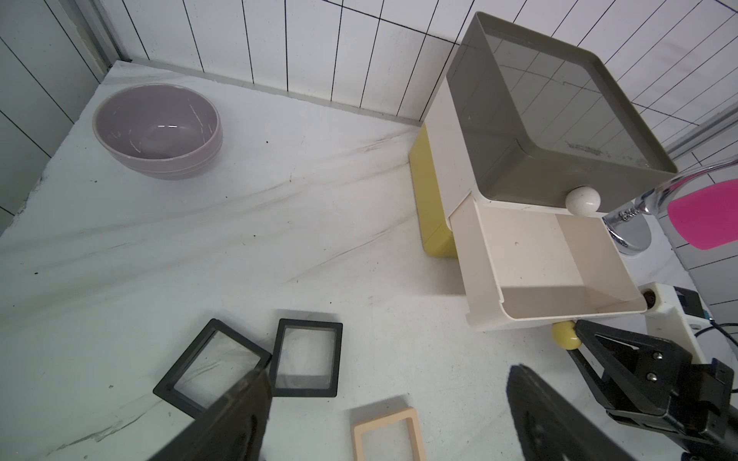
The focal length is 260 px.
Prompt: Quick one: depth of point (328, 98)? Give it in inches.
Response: 19.6

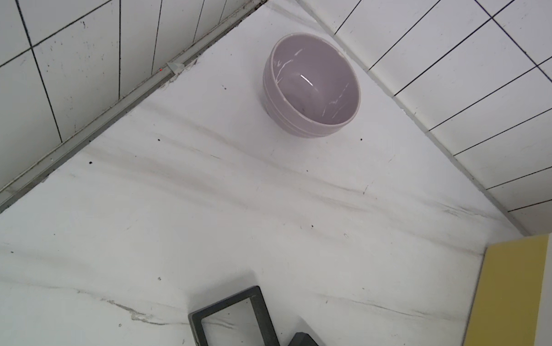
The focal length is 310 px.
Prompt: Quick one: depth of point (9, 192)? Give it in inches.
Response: 10.0

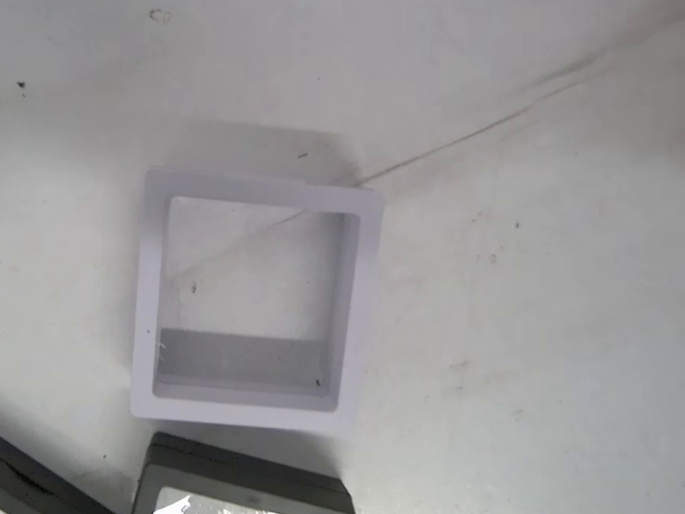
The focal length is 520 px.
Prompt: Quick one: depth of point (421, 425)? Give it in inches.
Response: 7.4

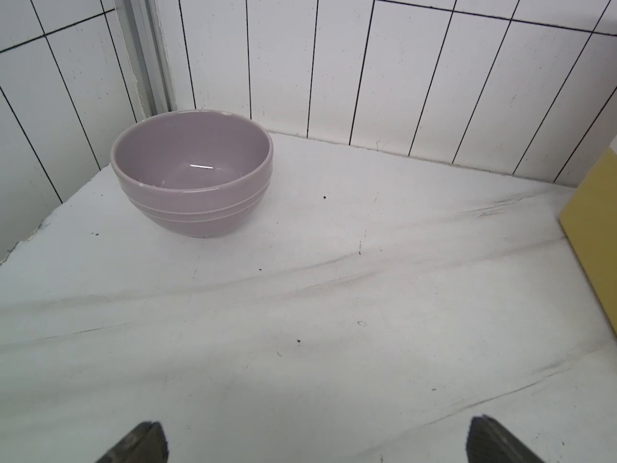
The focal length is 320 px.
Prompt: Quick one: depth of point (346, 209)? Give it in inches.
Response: 11.7

